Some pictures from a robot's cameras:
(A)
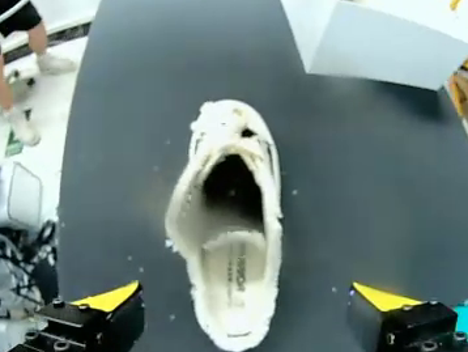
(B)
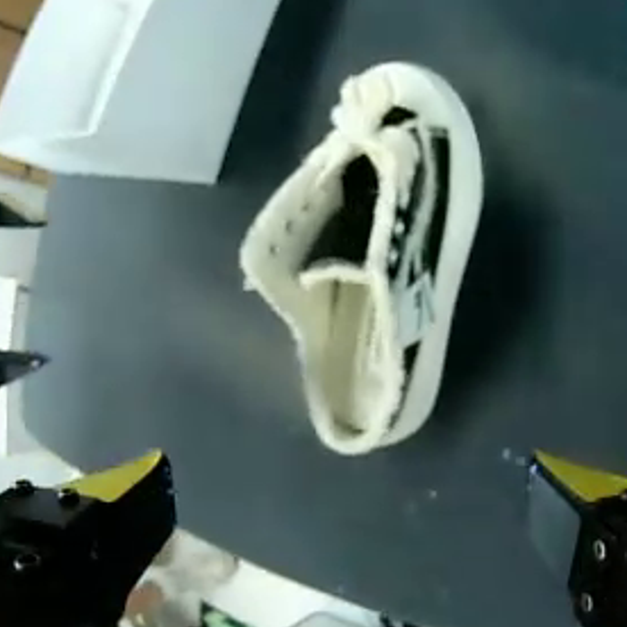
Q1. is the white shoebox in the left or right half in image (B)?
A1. left

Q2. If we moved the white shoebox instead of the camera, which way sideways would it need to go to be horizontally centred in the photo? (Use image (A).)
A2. left

